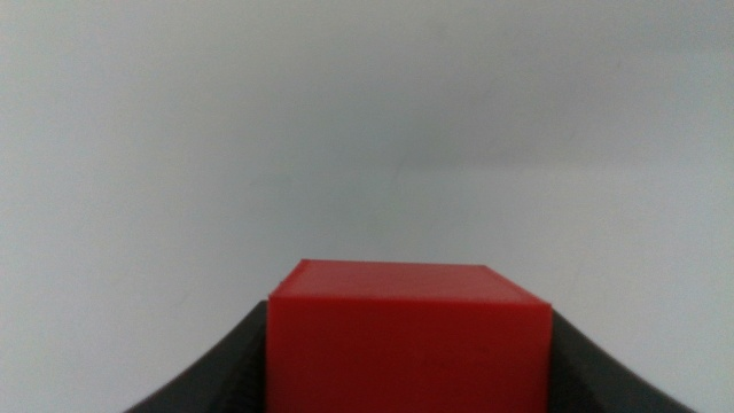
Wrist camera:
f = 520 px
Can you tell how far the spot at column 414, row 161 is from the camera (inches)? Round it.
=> 10 inches.
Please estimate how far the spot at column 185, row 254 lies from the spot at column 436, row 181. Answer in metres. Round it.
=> 0.12 metres.
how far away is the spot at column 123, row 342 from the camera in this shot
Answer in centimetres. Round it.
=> 24 centimetres.
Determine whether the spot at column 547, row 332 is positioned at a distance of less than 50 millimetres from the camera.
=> No.
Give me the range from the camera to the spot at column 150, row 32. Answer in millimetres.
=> 246 millimetres.
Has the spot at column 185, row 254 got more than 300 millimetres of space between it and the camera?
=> No.
